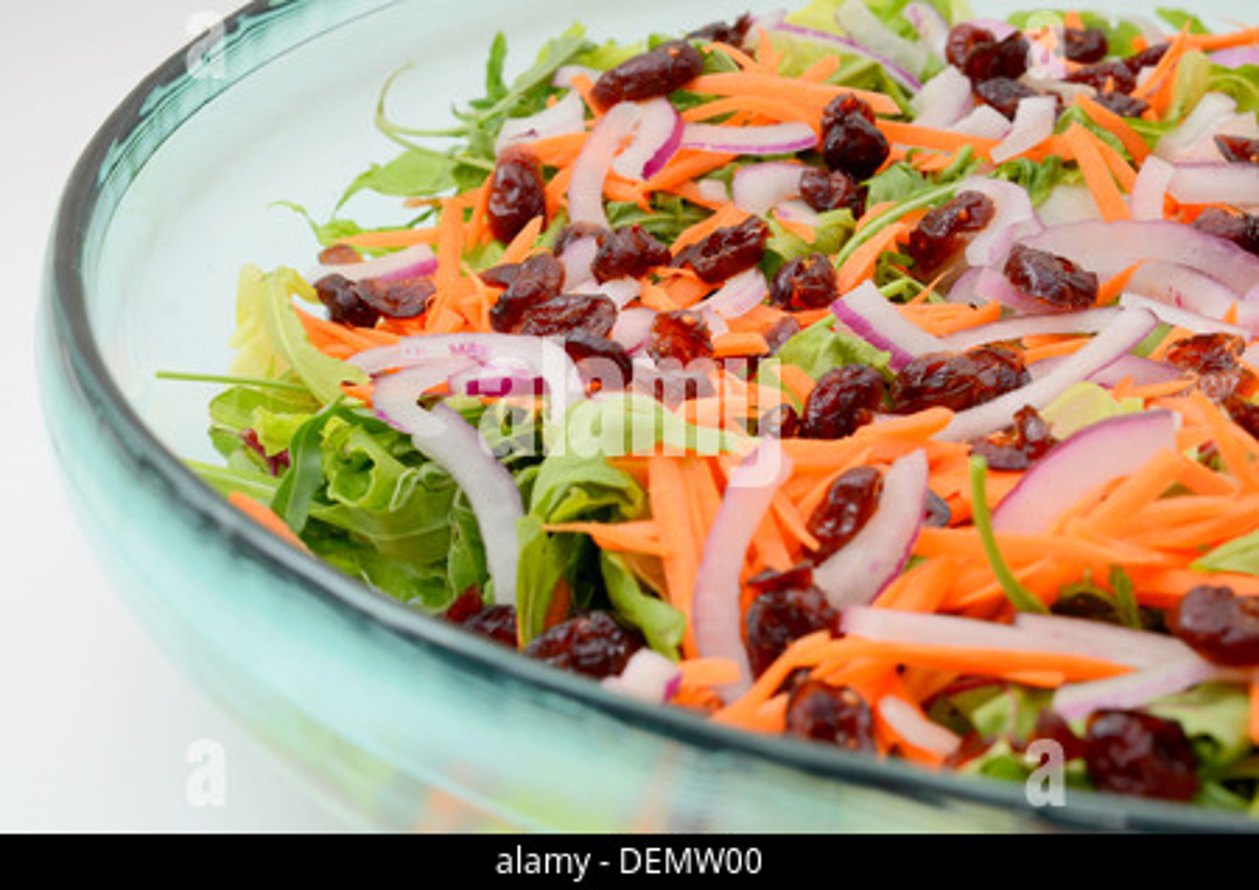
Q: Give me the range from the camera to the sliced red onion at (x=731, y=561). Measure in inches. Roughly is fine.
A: It's roughly 11in from the lens.
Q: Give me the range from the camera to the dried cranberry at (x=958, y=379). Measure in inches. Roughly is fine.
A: It's roughly 13in from the lens.
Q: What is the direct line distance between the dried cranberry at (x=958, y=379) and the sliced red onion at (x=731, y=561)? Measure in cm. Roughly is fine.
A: 5cm
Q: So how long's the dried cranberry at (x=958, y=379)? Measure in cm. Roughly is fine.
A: Probably 2cm.
